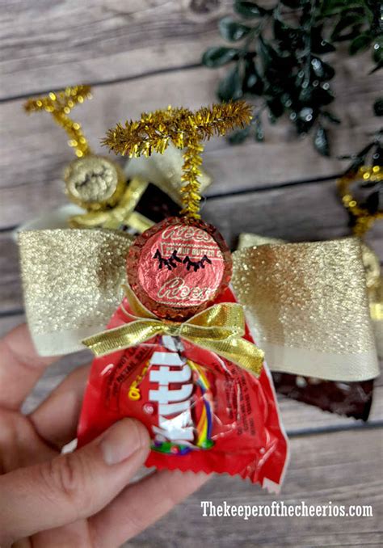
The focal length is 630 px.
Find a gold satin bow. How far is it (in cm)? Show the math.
Location: (195, 330)
Edges: (82, 340), (263, 353)
Size in the image = √((263 - 82)² + (353 - 340)²) = 181 px
True size ≈ 5.5 cm
Depth = focal length × true size / size in the image = 630 × 5.5 / 181 = 19.1 cm
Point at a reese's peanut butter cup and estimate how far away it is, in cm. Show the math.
Location: (178, 267)
Edges: (135, 292), (224, 241)
Size in the image = √((224 - 135)² + (292 - 241)²) = 103 px
True size ≈ 2.9 cm
Depth = focal length × true size / size in the image = 630 × 2.9 / 103 = 17.7 cm
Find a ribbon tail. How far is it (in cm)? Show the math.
Location: (123, 337)
Edges: (86, 346), (162, 326)
Size in the image = √((162 - 86)² + (346 - 326)²) = 79 px
True size ≈ 2.4 cm
Depth = focal length × true size / size in the image = 630 × 2.4 / 79 = 19.1 cm
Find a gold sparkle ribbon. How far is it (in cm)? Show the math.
Location: (263, 282)
Edges: (23, 277), (370, 318)
Size in the image = √((370 - 23)² + (318 - 277)²) = 349 px
True size ≈ 11.3 cm
Depth = focal length × true size / size in the image = 630 × 11.3 / 349 = 20.4 cm
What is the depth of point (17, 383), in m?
0.249
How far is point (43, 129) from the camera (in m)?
0.246
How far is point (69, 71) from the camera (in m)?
0.245
